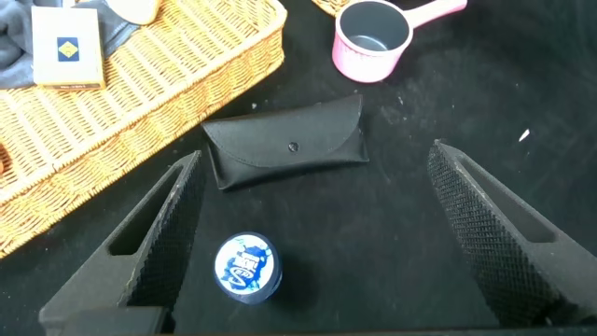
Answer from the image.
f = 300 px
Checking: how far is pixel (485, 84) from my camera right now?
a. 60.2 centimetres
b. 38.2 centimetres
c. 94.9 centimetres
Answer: b
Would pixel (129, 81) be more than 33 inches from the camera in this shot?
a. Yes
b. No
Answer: b
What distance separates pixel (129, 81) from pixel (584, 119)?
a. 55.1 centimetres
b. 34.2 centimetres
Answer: a
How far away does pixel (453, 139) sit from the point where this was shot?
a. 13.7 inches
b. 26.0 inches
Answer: a
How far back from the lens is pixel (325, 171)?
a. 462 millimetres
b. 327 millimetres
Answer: b
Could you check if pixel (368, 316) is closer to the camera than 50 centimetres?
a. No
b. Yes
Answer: b
